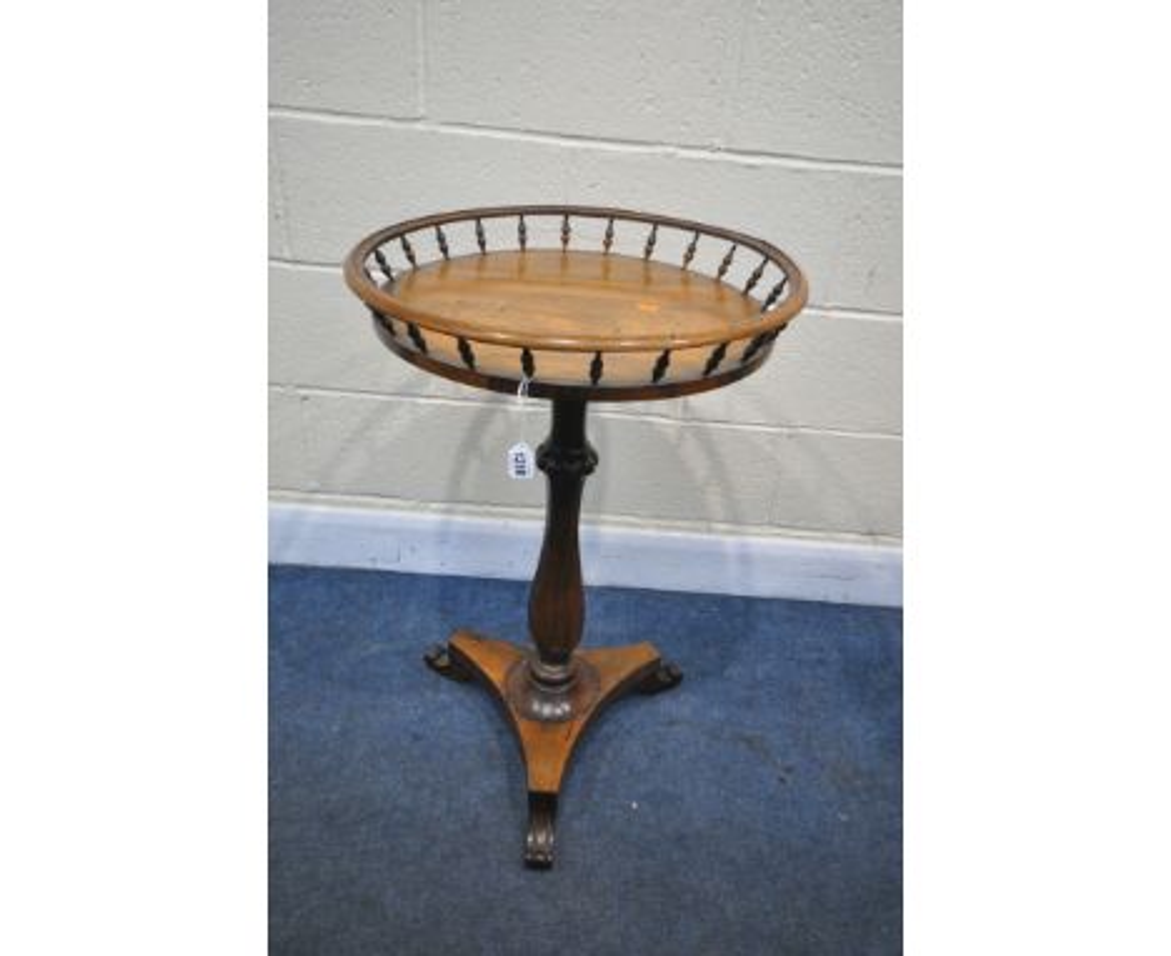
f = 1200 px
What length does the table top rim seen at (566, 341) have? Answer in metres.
0.44 m
